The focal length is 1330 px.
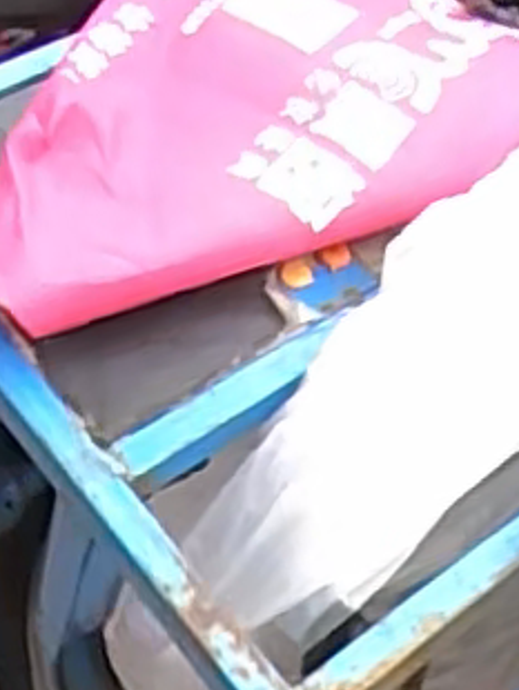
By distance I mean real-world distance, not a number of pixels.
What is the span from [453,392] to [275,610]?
0.135 metres

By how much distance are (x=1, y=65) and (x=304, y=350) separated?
0.817 ft

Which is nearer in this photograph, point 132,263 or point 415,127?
point 132,263

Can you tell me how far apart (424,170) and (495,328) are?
96mm

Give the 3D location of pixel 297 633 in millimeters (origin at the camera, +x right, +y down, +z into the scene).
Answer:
(18, 136, 636)

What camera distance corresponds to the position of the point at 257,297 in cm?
69.1

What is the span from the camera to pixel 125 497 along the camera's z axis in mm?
615

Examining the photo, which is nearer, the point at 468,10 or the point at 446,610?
the point at 446,610

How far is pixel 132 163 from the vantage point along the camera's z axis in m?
0.676

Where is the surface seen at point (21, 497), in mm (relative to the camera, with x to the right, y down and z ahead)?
(-184, 117, 1043)

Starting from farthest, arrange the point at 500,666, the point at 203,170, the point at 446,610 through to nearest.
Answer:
1. the point at 500,666
2. the point at 203,170
3. the point at 446,610

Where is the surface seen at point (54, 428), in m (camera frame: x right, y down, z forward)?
(-0.096, 0.039, 0.628)

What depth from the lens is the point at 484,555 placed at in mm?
622

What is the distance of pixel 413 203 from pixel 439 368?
9.1 centimetres

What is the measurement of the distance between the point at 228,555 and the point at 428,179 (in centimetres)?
21.8

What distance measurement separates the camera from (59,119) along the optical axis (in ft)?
2.223

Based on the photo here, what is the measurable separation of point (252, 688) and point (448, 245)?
23.5 cm

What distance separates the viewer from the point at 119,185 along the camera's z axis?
66.9 centimetres

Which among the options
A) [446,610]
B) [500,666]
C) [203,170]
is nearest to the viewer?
[446,610]

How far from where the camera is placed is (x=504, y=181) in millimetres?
658

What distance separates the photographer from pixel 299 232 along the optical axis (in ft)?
2.190

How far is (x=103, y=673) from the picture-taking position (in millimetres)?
824

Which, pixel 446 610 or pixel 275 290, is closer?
pixel 446 610
